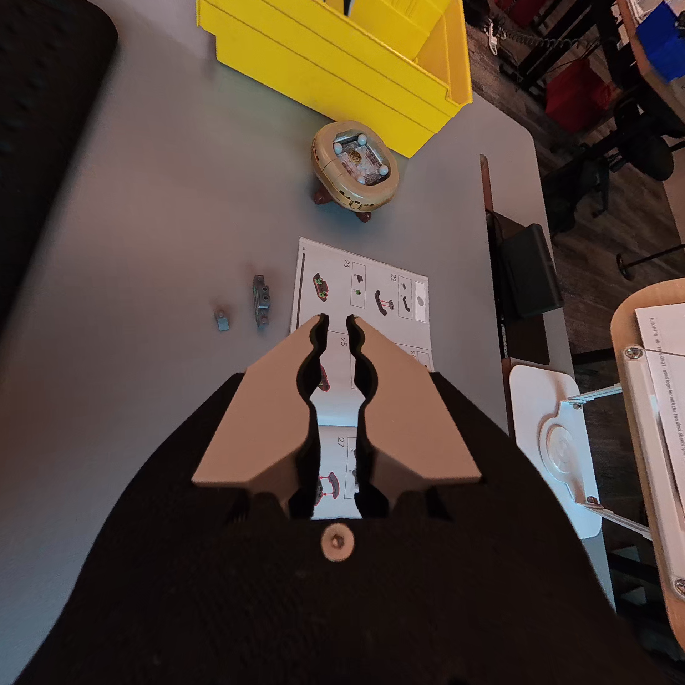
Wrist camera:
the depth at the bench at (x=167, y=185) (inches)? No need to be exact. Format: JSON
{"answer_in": 10}
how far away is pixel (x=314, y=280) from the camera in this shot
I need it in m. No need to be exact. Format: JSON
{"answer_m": 0.31}
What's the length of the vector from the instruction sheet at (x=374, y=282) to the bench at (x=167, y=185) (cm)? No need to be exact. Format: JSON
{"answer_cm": 23}
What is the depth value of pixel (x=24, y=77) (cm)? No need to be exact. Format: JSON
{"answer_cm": 21}
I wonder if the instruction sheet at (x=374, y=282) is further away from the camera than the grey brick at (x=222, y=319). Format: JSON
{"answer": true}
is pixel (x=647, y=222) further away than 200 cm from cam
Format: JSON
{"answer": true}
